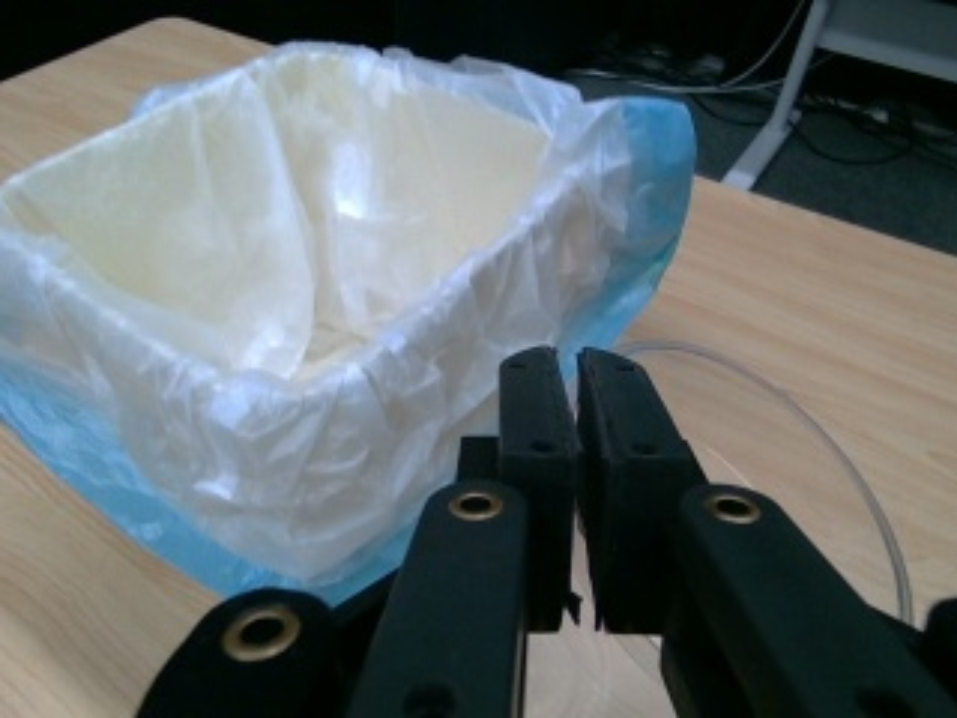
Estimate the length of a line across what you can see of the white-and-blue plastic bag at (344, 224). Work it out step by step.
True size ≈ 21.0 cm
Endpoints: (84, 492), (499, 66)
Size in the image = √((499 - 84)² + (492 - 66)²) = 595 px
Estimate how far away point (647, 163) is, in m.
0.219
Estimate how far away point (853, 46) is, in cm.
151.6
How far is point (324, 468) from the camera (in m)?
0.159
